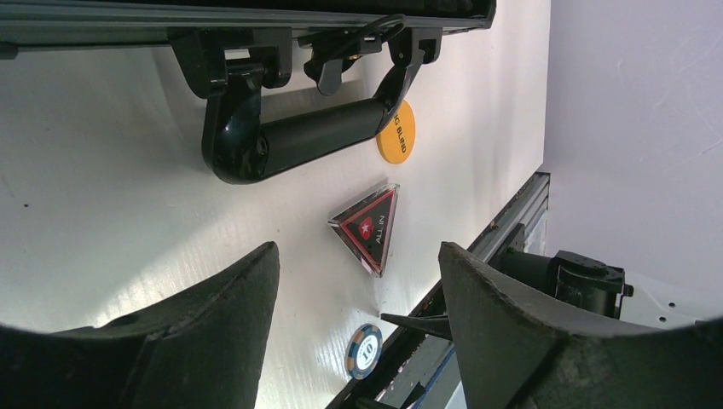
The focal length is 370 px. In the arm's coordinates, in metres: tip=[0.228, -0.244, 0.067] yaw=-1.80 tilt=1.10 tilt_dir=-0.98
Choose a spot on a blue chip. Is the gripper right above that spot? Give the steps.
Blue chip: at (365, 345)
Going straight down, the gripper lands at: (262, 229)
Error right in the picture ≈ 0.086 m
Error up in the picture ≈ -0.106 m
Picture right, in the arm's axes = (cos(yaw), sin(yaw)) = (cos(-1.80), sin(-1.80)) = (-0.227, -0.974)
Picture up, in the arm's axes = (-sin(yaw), cos(yaw)) = (0.974, -0.227)
Move = error right × picture right + error up × picture up = 0.086 × (-0.227, -0.974) + (-0.106) × (0.974, -0.227) = (-0.123, -0.060) m
Target = tip + move = (0.228, -0.244) + (-0.123, -0.060) = (0.105, -0.304) m
Distance to move = √((-0.123)² + (-0.060)²) = 0.137 m
Lined up (within 0.02 m)? 0.137 ≥ 0.02, so no
